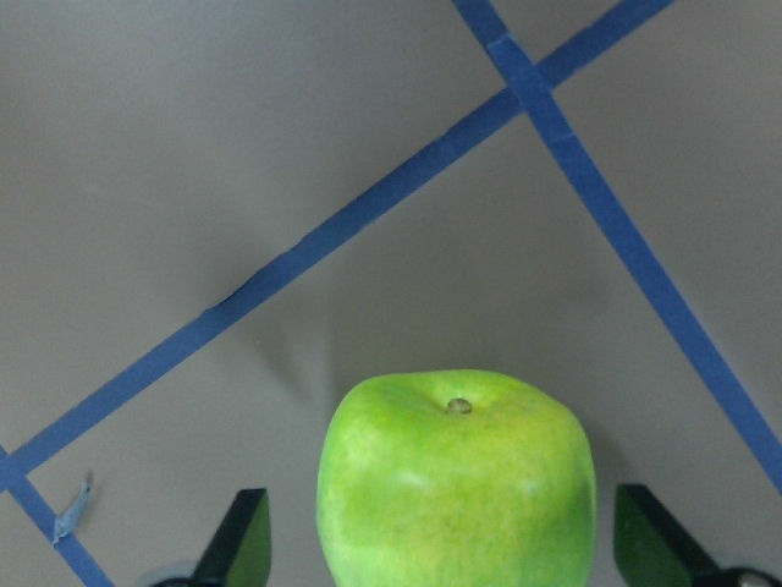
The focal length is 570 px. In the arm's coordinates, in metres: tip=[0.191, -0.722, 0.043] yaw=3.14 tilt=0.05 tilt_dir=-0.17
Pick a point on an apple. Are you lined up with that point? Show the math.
Apple: at (457, 473)
Going straight down, the gripper lands at: (438, 499)
Error right in the picture ≈ 0.004 m
Error up in the picture ≈ 0.018 m
Picture right, in the arm's axes = (cos(yaw), sin(yaw)) = (cos(3.14), sin(3.14)) = (-1.000, 0.002)
Picture up, in the arm's axes = (-sin(yaw), cos(yaw)) = (-0.002, -1.000)
Move = error right × picture right + error up × picture up = 0.004 × (-1.000, 0.002) + 0.018 × (-0.002, -1.000) = (-0.004, -0.018) m
New position = tip + move = (0.191, -0.722) + (-0.004, -0.018) = (0.187, -0.740) m
Length of the move = √((-0.004)² + (-0.018)²) = 0.018 m
Lined up (within 0.02 m)? 0.018 < 0.02, so yes
